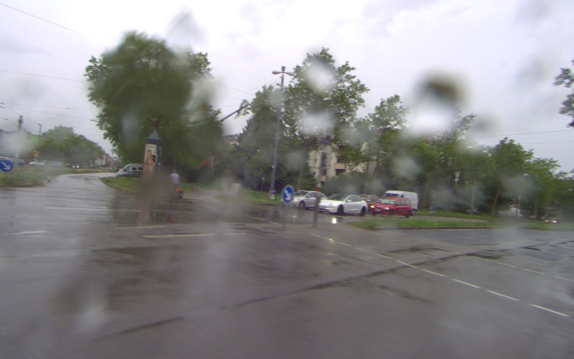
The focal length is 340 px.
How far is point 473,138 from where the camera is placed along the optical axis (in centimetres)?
5333

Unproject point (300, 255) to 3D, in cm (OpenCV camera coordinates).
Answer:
(29, 161, 757)

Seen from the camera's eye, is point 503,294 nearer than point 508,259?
Yes

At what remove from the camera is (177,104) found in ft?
115

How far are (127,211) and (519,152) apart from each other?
6751cm

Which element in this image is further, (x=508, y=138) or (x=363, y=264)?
(x=508, y=138)

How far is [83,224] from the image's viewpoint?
8.03m

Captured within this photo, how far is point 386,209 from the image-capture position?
89.2 feet

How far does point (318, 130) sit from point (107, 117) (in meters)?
22.9

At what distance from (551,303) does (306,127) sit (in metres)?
30.1

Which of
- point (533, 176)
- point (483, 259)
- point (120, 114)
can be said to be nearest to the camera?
point (483, 259)

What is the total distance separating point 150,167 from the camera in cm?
3037

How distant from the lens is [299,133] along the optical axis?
37807 mm

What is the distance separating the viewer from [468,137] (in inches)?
2129

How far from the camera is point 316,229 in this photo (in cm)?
1263

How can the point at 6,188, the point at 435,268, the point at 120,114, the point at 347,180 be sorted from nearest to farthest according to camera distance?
the point at 435,268 < the point at 6,188 < the point at 120,114 < the point at 347,180

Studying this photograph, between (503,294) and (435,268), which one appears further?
(435,268)

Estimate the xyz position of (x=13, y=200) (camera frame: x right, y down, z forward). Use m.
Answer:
(-13.11, 0.96, 15.85)

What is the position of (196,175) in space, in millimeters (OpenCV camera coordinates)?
(-17514, -783, 65423)

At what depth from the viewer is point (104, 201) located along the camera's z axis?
1411 cm

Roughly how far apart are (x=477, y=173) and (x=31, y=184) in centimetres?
5021

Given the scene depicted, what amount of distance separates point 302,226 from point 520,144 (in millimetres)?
62865

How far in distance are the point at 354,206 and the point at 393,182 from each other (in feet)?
140
